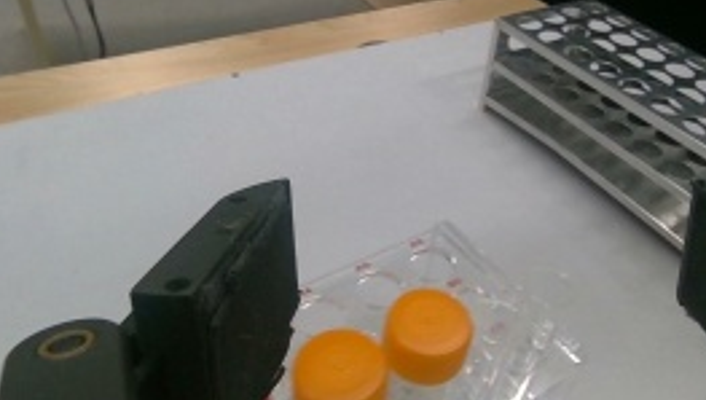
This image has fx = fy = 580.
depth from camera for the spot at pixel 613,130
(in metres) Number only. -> 0.352
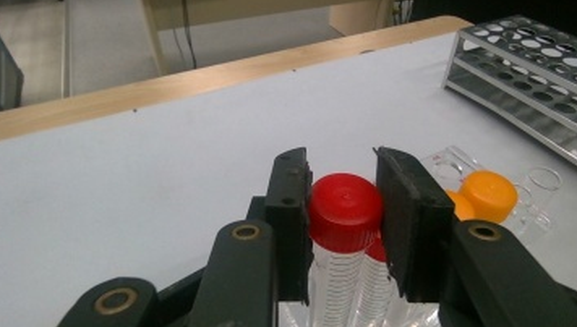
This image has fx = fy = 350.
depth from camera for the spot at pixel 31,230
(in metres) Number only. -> 0.276
